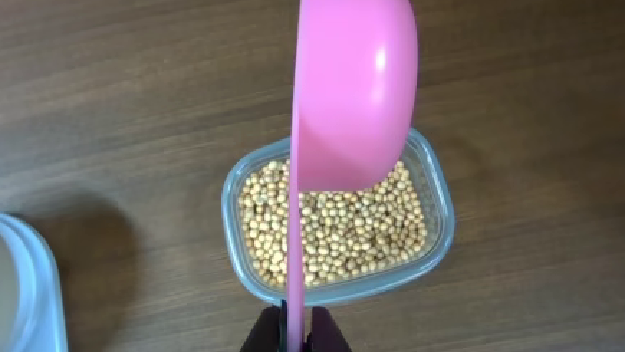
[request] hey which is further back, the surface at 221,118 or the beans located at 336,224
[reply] surface at 221,118
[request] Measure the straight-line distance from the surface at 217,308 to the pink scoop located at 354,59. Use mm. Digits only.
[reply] 331
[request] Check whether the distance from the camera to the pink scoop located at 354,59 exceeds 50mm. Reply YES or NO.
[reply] YES
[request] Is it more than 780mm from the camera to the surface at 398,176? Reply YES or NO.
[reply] NO
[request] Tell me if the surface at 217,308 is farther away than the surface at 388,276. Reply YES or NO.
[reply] YES
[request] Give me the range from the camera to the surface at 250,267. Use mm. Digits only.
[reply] 331
